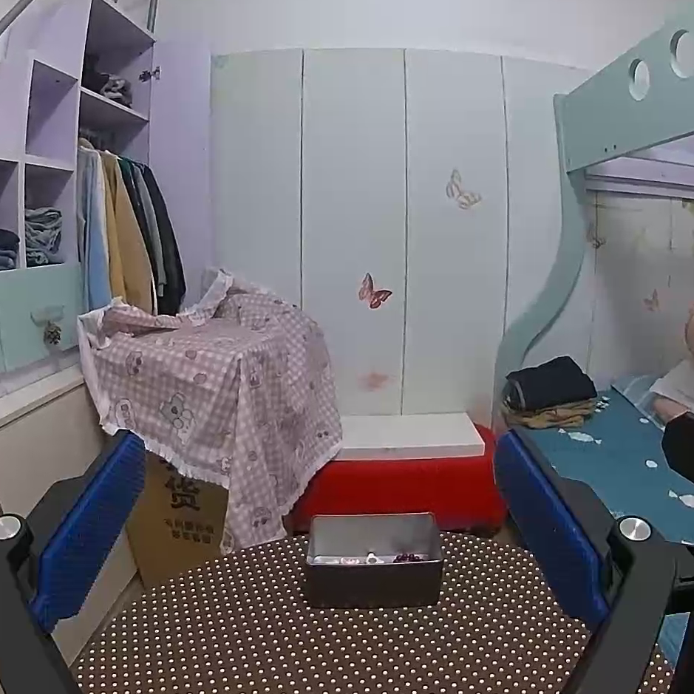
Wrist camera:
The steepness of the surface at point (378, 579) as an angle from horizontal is 89°.
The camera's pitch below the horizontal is 12°.
